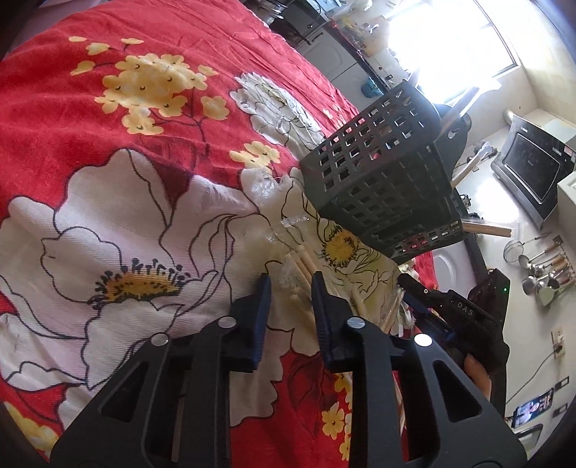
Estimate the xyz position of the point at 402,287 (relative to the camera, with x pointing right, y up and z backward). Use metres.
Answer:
(0.141, -0.071, -0.240)

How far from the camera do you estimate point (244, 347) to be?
2.73 inches

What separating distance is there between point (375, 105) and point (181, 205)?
16.2 centimetres

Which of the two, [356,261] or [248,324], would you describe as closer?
[248,324]

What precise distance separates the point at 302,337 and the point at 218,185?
0.308 ft

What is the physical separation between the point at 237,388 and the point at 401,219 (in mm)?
178

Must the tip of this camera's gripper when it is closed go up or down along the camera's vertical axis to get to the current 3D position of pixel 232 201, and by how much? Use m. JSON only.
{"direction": "up", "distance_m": 0.048}

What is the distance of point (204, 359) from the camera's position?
58 mm

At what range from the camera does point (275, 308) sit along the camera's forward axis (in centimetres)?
11.2

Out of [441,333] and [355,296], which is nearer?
[355,296]

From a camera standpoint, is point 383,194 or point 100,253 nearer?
point 100,253

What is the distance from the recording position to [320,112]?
0.890 feet

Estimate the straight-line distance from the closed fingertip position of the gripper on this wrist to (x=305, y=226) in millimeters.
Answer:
43

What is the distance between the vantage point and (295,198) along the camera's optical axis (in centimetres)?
14.4

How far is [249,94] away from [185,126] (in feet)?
0.26

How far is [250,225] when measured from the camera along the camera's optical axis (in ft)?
0.39

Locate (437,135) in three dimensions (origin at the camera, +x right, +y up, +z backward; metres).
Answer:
(0.089, 0.056, -0.101)

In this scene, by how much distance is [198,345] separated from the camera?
2.54 inches

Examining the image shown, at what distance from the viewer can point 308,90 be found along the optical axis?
28.7 centimetres

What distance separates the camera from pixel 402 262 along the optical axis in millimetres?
256

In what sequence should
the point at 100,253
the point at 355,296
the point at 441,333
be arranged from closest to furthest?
1. the point at 100,253
2. the point at 355,296
3. the point at 441,333

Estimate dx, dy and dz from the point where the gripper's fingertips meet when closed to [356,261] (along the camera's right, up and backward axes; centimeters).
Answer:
(5.9, 0.8, -5.1)

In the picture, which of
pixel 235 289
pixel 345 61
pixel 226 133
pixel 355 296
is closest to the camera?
pixel 235 289

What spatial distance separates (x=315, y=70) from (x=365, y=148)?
16.22 inches

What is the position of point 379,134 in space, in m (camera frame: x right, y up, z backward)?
(0.066, 0.068, -0.139)

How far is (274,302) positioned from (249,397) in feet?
0.17

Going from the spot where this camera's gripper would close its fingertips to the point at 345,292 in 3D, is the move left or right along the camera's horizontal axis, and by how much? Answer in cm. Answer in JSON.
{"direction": "right", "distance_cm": 4.5}
